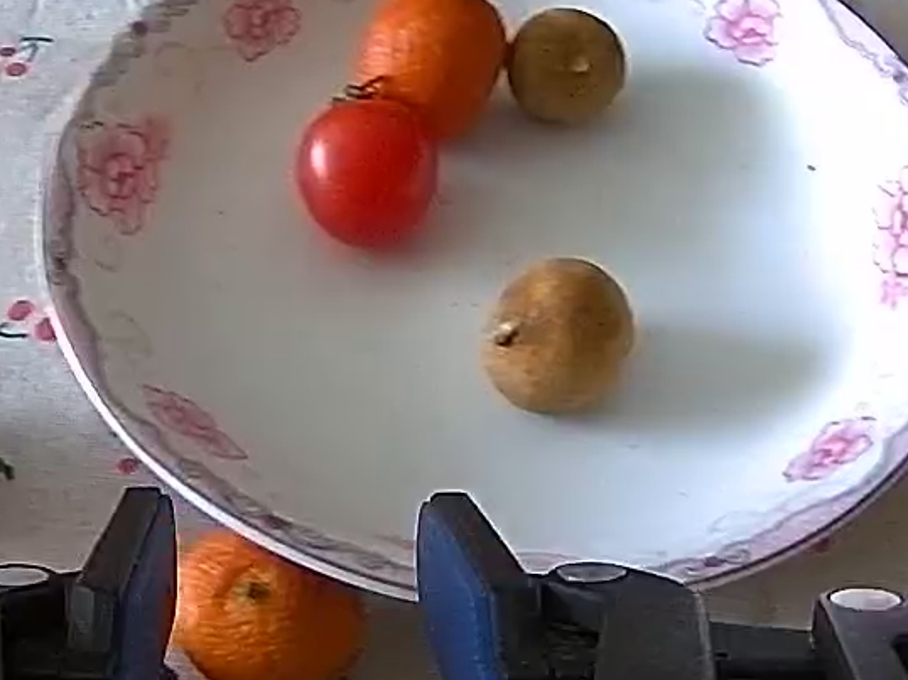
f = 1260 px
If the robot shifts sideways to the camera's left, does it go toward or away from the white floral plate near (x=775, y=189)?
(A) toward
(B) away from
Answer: B
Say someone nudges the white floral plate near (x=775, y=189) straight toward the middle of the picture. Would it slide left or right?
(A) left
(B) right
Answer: A
